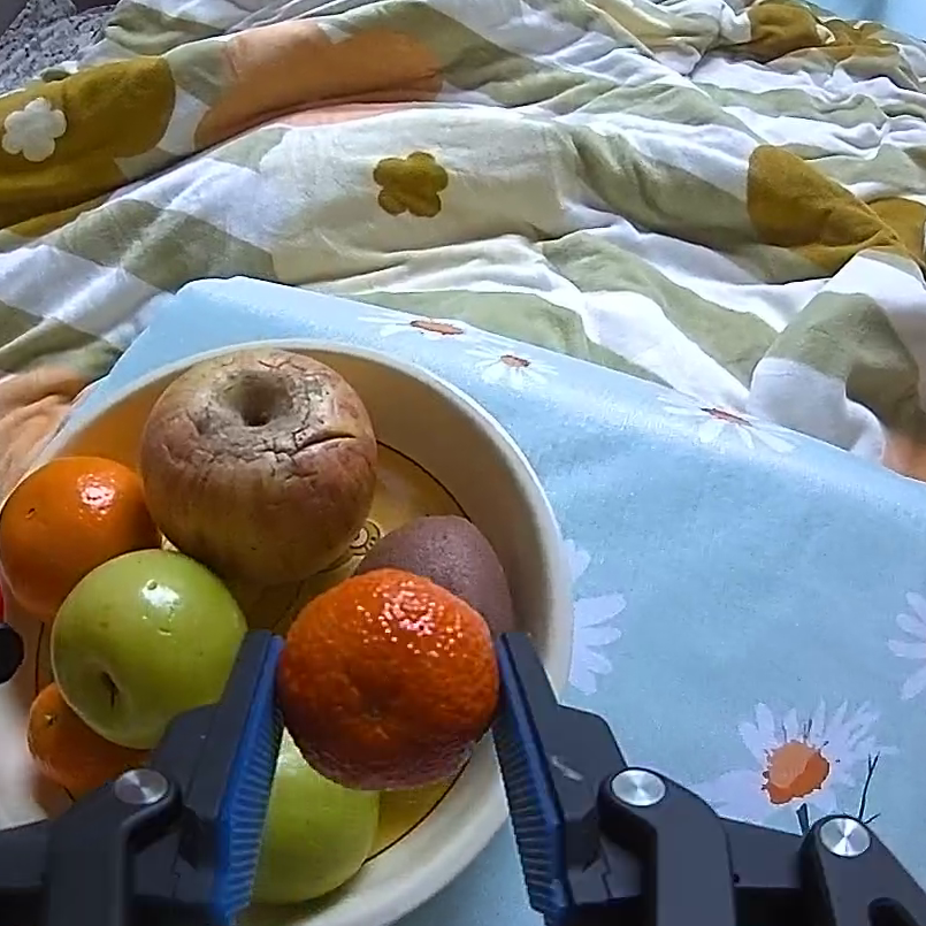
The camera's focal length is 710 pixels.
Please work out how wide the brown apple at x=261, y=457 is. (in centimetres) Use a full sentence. The brown apple at x=261, y=457 has a width of 6.7 centimetres.
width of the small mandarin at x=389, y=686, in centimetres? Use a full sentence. The true width of the small mandarin at x=389, y=686 is 3.4 centimetres.
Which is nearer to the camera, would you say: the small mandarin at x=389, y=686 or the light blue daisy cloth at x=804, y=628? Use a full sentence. Comparing how far the small mandarin at x=389, y=686 and the light blue daisy cloth at x=804, y=628 are from the camera, the nearer is the small mandarin.
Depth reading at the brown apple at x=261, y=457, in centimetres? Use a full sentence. The distance between the camera and the brown apple at x=261, y=457 comes out to 18.2 centimetres.
